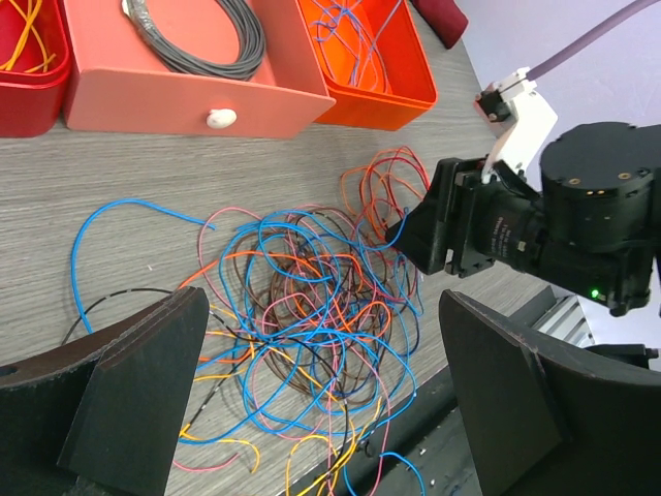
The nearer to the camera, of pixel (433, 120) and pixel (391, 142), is pixel (391, 142).
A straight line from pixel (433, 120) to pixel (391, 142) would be 11.8 centimeters long.
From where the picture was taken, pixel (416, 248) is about 37.1 centimeters away.
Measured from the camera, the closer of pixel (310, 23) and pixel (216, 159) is pixel (216, 159).
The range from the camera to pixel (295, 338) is 31.6 centimeters.
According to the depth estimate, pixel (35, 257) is 22.4 centimeters from the camera.
